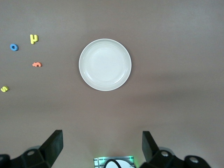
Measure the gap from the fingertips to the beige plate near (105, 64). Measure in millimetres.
The gap is 392 millimeters.
